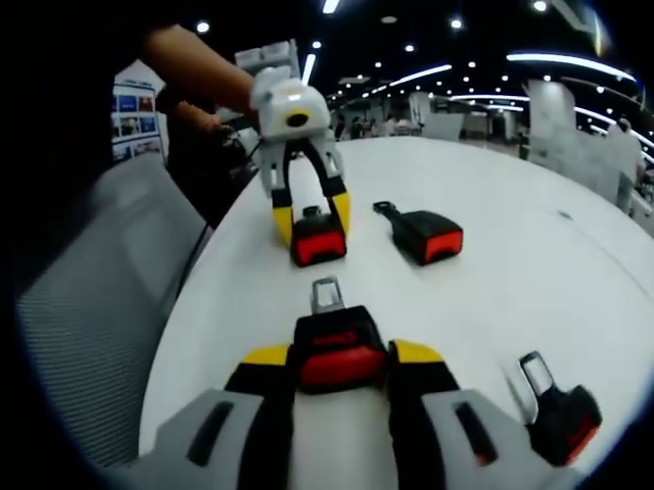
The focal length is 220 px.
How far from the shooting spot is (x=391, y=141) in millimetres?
1191

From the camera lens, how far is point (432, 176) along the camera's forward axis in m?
0.438

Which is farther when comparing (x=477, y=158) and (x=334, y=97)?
(x=334, y=97)

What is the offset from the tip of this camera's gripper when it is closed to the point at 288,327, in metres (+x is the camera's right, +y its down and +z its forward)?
(-0.038, -0.004, 0.024)

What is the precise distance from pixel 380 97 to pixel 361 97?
0.581m

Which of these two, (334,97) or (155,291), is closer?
(155,291)

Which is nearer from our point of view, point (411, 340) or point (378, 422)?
point (378, 422)

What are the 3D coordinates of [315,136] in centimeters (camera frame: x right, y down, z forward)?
(-2.3, -12.7, 21.9)

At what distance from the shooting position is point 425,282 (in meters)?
0.168

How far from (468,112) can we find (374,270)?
259.33 inches

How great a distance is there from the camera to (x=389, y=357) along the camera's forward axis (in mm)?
100

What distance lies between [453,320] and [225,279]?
22.0 centimetres

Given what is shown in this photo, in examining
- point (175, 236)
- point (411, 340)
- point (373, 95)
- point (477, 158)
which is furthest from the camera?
point (373, 95)

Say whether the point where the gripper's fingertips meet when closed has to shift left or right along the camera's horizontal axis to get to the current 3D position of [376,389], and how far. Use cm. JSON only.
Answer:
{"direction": "right", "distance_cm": 1.9}

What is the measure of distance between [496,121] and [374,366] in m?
6.540

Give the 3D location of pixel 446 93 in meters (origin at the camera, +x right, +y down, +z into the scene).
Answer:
(3.199, -4.492, 4.370)

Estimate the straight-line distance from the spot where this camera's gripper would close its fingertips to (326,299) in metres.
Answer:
0.044

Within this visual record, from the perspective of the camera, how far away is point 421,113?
4.885m

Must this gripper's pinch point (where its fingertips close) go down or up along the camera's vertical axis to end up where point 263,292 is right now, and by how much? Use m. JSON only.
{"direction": "up", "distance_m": 0.022}

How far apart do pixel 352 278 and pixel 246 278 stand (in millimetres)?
108

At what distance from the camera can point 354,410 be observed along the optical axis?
92mm

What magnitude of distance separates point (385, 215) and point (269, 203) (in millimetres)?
239

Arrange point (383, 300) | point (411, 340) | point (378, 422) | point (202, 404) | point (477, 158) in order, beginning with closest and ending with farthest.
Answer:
point (202, 404)
point (378, 422)
point (411, 340)
point (383, 300)
point (477, 158)

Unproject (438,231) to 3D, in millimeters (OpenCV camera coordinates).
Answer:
(90, -15, 172)

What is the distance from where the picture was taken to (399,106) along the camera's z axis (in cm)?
507.0

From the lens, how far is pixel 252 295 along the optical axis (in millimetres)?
184

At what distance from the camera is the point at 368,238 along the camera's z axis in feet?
0.791
